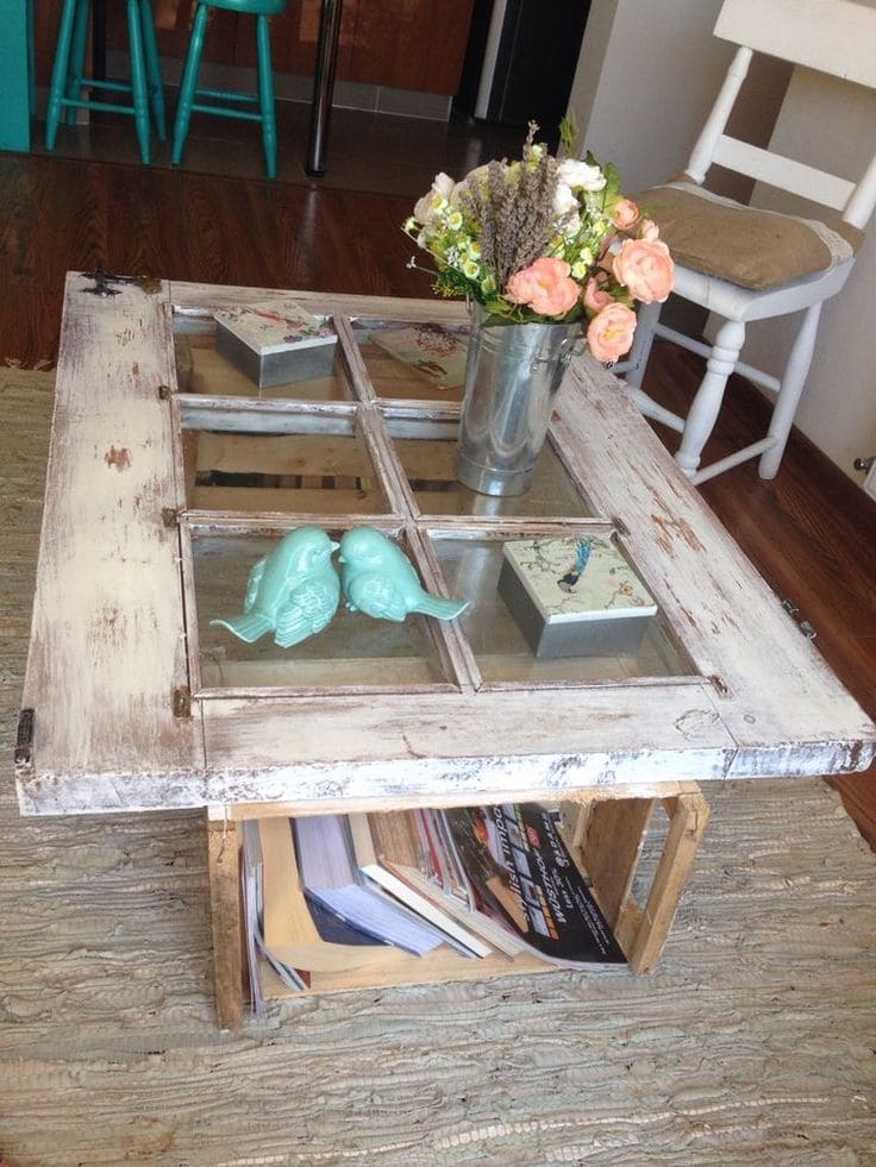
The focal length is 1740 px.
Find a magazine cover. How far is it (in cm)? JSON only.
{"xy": [532, 882], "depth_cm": 206.9}
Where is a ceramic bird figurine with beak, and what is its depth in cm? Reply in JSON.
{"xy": [386, 579], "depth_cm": 186.3}
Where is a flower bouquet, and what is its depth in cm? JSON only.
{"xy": [536, 293], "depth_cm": 196.2}
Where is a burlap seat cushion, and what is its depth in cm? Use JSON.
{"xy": [744, 238], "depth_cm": 281.0}
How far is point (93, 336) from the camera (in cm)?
232.8
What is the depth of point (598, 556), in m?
2.00
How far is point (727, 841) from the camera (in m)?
2.29
